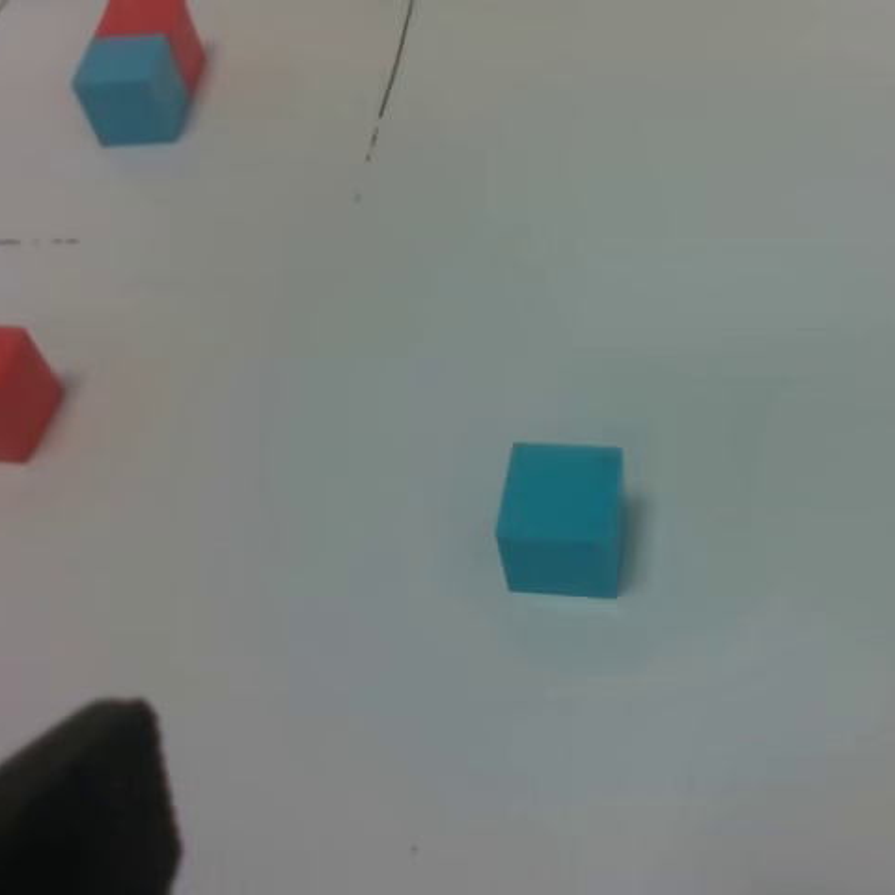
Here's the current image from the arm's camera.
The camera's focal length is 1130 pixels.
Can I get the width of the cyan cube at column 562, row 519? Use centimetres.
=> 4.2 centimetres
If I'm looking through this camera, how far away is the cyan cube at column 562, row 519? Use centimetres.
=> 38.5 centimetres
